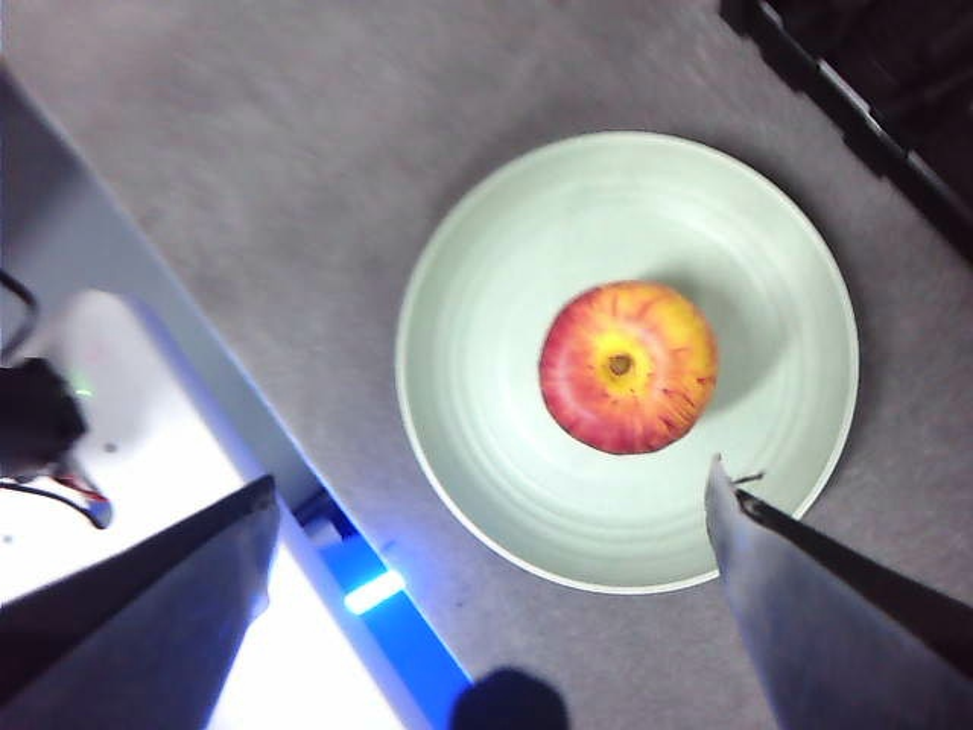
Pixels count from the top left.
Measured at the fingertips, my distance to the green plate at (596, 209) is 22.0 cm.
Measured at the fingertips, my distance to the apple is 14.0 cm.
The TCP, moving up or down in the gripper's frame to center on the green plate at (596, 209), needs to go 2.3 cm up.
